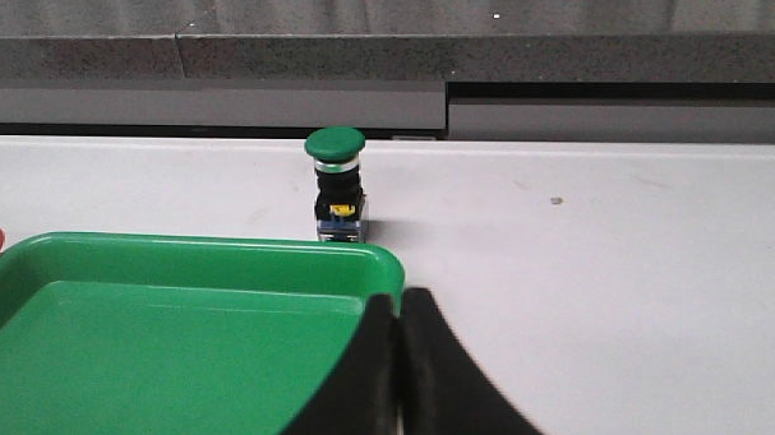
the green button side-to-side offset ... 4.2 cm to the left
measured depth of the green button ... 39.0 cm
